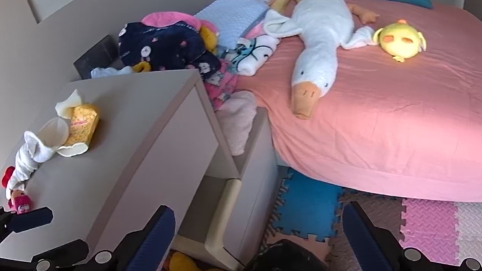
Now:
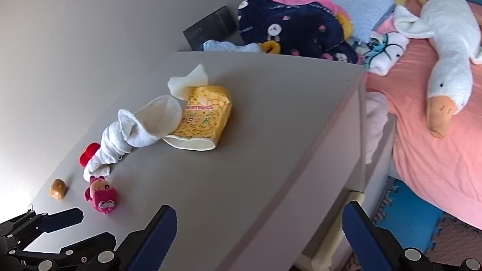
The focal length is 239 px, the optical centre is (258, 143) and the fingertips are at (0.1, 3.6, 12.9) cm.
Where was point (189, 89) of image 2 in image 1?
[70, 109]
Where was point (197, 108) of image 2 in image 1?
[78, 124]
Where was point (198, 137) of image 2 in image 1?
[77, 143]
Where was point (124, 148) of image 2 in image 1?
[32, 164]
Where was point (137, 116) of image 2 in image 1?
[38, 136]
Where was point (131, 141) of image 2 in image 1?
[36, 158]
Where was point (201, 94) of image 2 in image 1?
[78, 112]
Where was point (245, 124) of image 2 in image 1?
[109, 129]
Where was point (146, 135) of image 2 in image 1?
[45, 149]
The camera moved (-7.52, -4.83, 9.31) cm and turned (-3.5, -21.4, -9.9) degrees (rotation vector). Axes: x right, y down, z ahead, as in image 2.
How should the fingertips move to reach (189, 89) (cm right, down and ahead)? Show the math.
Same point in image 1: (70, 109)
Lens distortion: too large to triangulate
Depth by eye: about 27.7 cm
Right of the camera: about -8.3 cm
Down from the camera: about -6.6 cm
From the fingertips = (right, down, depth) - fingertips = (-8.3, -6.6, 27.7) - (0.1, 3.6, 12.9) = (-8.4, -10.2, 14.8) cm
Would closing now pinch that exact spot? no
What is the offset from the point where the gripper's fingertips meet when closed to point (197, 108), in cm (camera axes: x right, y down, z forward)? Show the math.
Same point in image 1: (78, 124)
Lens distortion: too large to triangulate
Depth by eye: about 30.0 cm
Right of the camera: about -7.9 cm
Down from the camera: about -4.5 cm
From the fingertips = (right, down, depth) - fingertips = (-7.9, -4.5, 30.0) - (0.1, 3.6, 12.9) = (-8.0, -8.1, 17.1) cm
Would closing now pinch that exact spot? no
